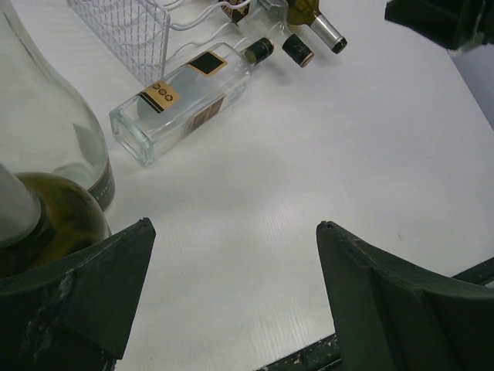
Sweeping your eyes across the image from right to left, which do you reach first, the dark cap at (296,48) or the wine bottle at (170,108)?
the dark cap
Cutting a strip off one side of this photo to lose the wine bottle at (170,108) but keep the dark cap at (296,48), which side should I cut, left or right?
left
Holding which one near the lens would let the robot see less of the scene, the dark cap at (296,48) or the wine bottle at (170,108)?
the wine bottle
The wine bottle at (170,108) is bigger than the dark cap at (296,48) in real life: false or true?
true
